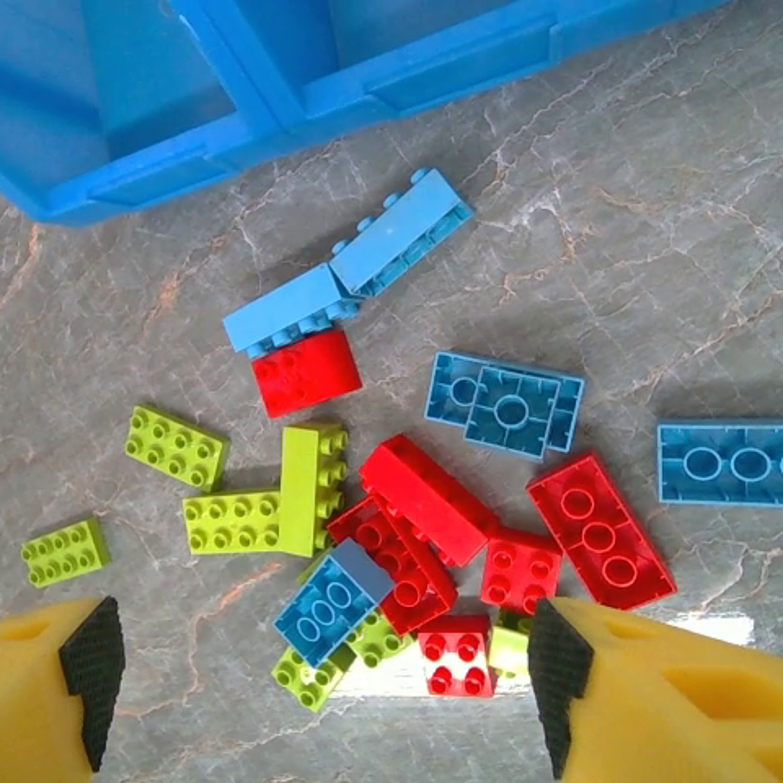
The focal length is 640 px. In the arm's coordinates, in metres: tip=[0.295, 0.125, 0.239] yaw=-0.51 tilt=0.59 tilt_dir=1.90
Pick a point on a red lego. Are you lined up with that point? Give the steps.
Red lego: at (588, 517)
Spot straight below the gripper: (521, 445)
Offset right in the image ≈ 0.024 m
Offset up in the image ≈ -0.035 m
Image right, in the arm's axes = (cos(yaw), sin(yaw)) = (cos(-0.51), sin(-0.51)) = (0.873, -0.488)
Image up, in the arm's axes = (-sin(yaw), cos(yaw)) = (0.488, 0.873)
Move = offset right × image right + offset up × image up = 0.024 × (0.873, -0.488) + (-0.035) × (0.488, 0.873) = (0.004, -0.042) m
Target = tip + move = (0.295, 0.125) + (0.004, -0.042) = (0.299, 0.083) m
Length of the move = √(0.004² + (-0.042)²) = 0.042 m
Lined up (within 0.02 m)? 0.042 ≥ 0.02, so no
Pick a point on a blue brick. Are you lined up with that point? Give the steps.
Blue brick: at (769, 464)
Spot straight below the gripper: (521, 445)
Offset right in the image ≈ 0.088 m
Offset up in the image ≈ -0.005 m
Image right, in the arm's axes = (cos(yaw), sin(yaw)) = (cos(-0.51), sin(-0.51)) = (0.873, -0.488)
Image up, in the arm's axes = (-sin(yaw), cos(yaw)) = (0.488, 0.873)
Move = offset right × image right + offset up × image up = 0.088 × (0.873, -0.488) + (-0.005) × (0.488, 0.873) = (0.074, -0.047) m
Target = tip + move = (0.295, 0.125) + (0.074, -0.047) = (0.369, 0.078) m
Length of the move = √(0.074² + (-0.047)²) = 0.088 m
Lined up (within 0.02 m)? 0.088 ≥ 0.02, so no
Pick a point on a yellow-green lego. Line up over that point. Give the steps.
Yellow-green lego: at (186, 452)
Spot straight below the gripper: (521, 445)
Offset right in the image ≈ -0.190 m
Offset up in the image ≈ -0.024 m
Image right, in the arm's axes = (cos(yaw), sin(yaw)) = (cos(-0.51), sin(-0.51)) = (0.873, -0.488)
Image up, in the arm's axes = (-sin(yaw), cos(yaw)) = (0.488, 0.873)
Move = offset right × image right + offset up × image up = -0.190 × (0.873, -0.488) + (-0.024) × (0.488, 0.873) = (-0.178, 0.072) m
Target = tip + move = (0.295, 0.125) + (-0.178, 0.072) = (0.117, 0.197) m
Length of the move = √((-0.178)² + 0.072²) = 0.192 m
Lined up to begin with (within 0.02 m)? 0.192 ≥ 0.02, so no
